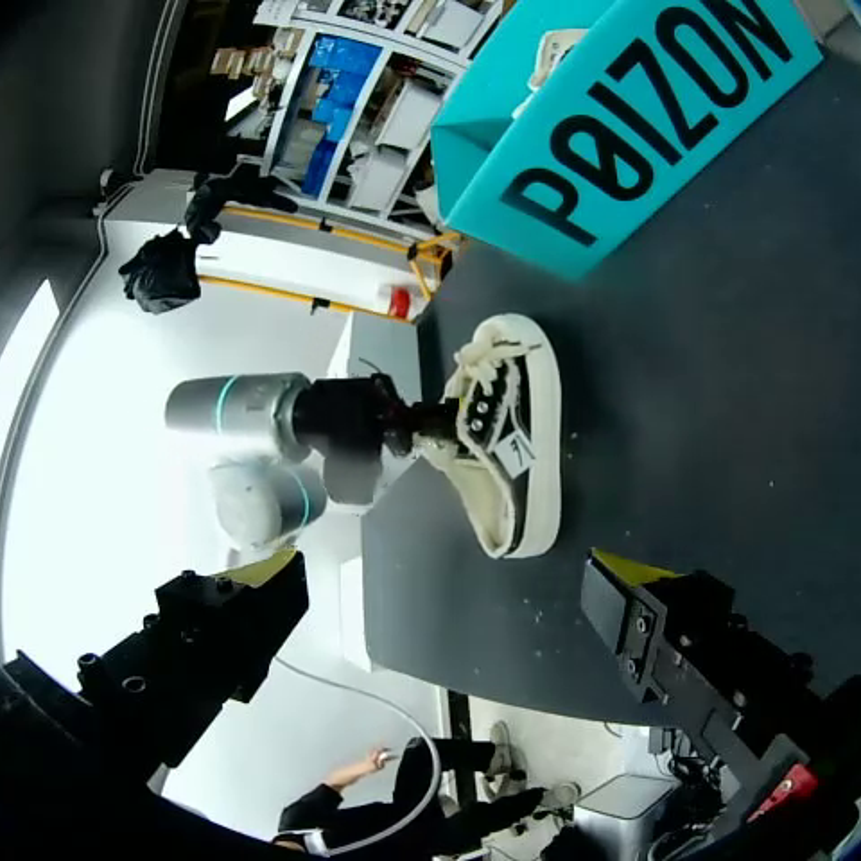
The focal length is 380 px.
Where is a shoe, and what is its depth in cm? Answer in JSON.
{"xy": [503, 461], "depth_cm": 32.2}
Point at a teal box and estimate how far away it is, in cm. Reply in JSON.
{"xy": [519, 178], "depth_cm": 24.7}
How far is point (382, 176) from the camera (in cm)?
183.1
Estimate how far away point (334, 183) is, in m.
2.21
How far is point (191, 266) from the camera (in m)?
1.22
